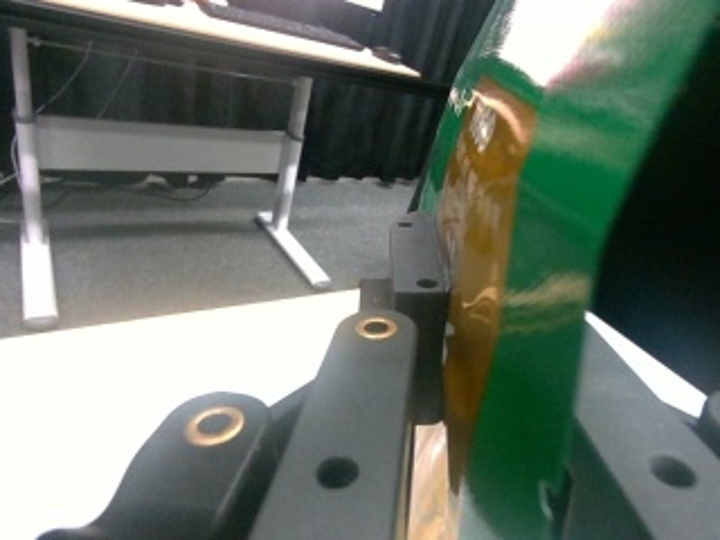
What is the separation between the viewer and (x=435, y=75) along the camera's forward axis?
2.415m

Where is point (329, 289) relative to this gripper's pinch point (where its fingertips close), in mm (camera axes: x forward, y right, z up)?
(1550, -112, -69)

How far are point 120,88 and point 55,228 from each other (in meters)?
0.493

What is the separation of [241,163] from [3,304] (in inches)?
30.60

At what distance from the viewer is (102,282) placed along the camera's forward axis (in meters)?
1.448

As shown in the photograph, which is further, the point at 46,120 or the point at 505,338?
the point at 46,120

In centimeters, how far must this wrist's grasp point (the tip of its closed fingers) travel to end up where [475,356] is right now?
3.8

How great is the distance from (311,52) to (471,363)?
1129mm

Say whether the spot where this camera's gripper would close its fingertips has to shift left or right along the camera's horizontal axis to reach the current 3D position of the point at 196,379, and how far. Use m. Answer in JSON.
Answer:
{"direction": "left", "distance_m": 0.117}

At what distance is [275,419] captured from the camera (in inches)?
2.62

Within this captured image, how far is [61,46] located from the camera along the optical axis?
4.842 feet

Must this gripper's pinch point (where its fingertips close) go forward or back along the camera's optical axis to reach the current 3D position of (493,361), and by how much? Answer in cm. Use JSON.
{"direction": "back", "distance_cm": 3.9}

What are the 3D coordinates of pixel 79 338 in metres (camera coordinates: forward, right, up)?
(0.344, -0.186, -0.046)

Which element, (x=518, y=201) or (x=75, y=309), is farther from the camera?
(x=75, y=309)

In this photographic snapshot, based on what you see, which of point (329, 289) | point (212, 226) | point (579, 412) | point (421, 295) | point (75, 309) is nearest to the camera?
point (579, 412)

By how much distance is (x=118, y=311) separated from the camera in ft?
4.441

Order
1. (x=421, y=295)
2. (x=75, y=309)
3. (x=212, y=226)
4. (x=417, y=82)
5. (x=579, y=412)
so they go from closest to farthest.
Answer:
(x=579, y=412) < (x=421, y=295) < (x=417, y=82) < (x=75, y=309) < (x=212, y=226)

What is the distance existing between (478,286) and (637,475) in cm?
3.4

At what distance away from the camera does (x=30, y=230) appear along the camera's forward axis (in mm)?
1438

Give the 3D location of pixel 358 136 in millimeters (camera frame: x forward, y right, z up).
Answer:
(2388, 1, 650)

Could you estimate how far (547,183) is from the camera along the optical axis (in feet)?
0.203

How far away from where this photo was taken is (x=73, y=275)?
1.438m

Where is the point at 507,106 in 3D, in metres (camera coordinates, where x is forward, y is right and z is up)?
(0.077, 0.024, 0.026)

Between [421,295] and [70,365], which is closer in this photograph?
[421,295]

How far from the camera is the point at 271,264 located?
1.727 meters

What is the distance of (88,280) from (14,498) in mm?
1341

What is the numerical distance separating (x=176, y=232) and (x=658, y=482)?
1.854 meters
